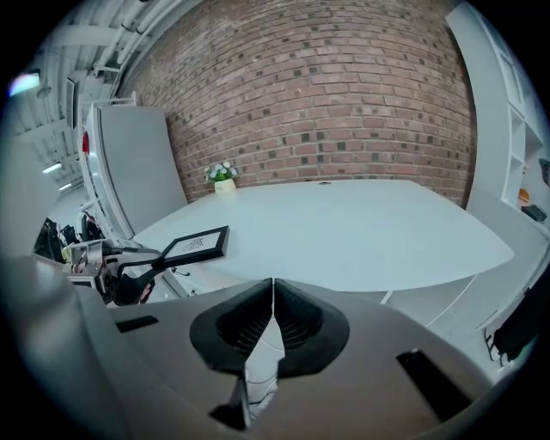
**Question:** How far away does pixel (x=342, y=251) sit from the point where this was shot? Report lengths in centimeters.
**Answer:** 20.6 cm.

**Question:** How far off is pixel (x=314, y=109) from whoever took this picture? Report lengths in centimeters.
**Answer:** 52.3 cm.

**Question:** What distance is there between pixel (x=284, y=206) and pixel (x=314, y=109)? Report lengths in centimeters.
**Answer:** 54.3 cm.

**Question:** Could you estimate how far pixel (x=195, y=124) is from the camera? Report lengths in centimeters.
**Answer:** 71.8 cm.

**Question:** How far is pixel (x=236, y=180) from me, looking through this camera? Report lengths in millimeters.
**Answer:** 840 mm.

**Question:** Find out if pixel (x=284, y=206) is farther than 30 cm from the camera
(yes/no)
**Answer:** Yes.

